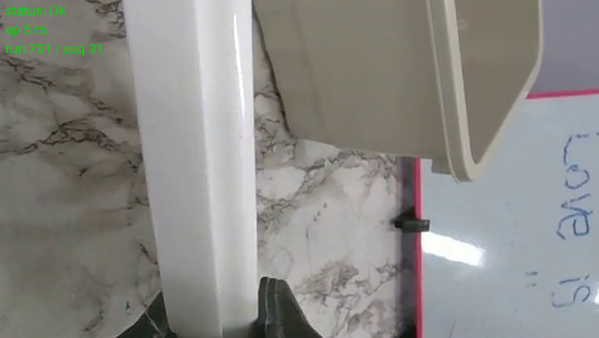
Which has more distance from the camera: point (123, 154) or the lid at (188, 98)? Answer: point (123, 154)
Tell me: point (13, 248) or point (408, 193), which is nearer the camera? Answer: point (13, 248)
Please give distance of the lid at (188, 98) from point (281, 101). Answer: about 0.341 m
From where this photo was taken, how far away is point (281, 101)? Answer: about 0.425 m
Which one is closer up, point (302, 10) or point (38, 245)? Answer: point (38, 245)
